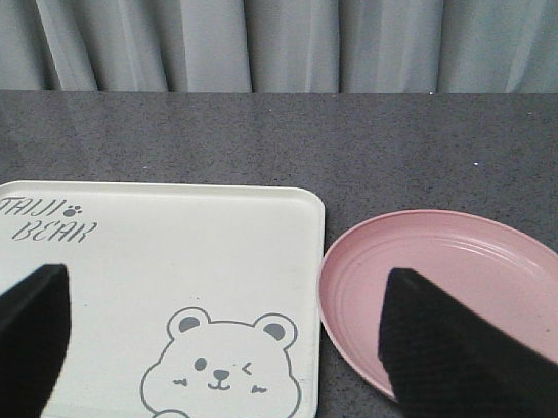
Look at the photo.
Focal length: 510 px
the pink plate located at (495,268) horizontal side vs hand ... Right.
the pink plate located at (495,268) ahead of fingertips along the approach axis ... 264 mm.
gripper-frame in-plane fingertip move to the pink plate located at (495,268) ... Right by 222 mm, then down by 152 mm.
